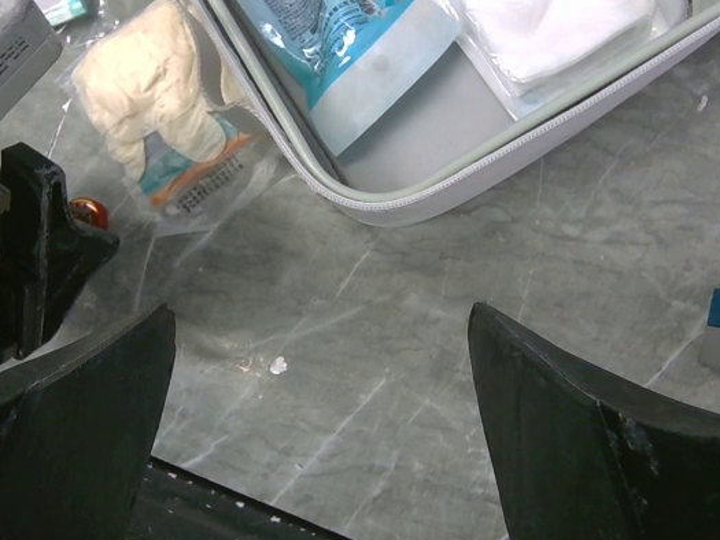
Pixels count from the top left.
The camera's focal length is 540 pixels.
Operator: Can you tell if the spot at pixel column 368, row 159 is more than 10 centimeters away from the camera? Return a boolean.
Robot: true
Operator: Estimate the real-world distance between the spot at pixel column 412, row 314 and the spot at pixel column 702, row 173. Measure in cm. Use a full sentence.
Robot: The spot at pixel column 412, row 314 and the spot at pixel column 702, row 173 sit about 16.8 centimeters from each other.
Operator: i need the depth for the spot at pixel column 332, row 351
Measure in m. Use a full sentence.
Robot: The estimated depth of the spot at pixel column 332, row 351 from the camera is 0.293 meters.
